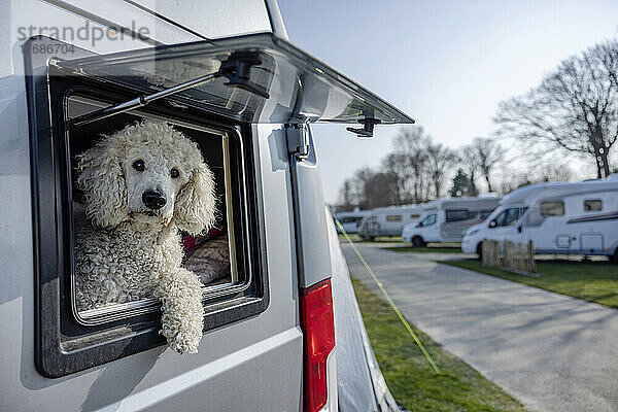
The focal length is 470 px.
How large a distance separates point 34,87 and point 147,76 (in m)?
0.28

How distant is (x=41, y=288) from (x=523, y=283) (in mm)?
11494

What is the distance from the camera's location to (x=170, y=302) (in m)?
1.38

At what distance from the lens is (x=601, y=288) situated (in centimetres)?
991

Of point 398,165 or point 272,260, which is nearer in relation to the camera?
point 272,260

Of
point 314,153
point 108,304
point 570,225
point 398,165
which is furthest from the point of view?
point 398,165

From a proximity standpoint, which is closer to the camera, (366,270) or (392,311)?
(392,311)

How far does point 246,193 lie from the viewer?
5.72ft

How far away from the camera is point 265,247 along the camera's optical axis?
1.77 meters

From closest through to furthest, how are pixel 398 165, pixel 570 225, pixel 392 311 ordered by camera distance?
pixel 392 311 < pixel 570 225 < pixel 398 165

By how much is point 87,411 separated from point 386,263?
16310 mm

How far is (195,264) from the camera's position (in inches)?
76.4

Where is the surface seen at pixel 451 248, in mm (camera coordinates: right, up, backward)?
(7407, -2219, -24297)

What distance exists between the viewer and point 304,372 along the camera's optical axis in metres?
1.90

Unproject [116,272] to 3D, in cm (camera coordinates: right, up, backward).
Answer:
(-58, -20, -142)

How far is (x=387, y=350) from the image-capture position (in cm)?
572

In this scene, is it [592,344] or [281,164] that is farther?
[592,344]

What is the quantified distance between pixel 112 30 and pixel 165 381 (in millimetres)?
951

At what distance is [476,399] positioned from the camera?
420cm

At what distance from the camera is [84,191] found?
4.92ft

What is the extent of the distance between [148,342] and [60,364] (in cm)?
27

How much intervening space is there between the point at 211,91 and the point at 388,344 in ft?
17.4

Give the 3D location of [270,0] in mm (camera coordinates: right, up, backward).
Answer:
(-157, 835, -1901)
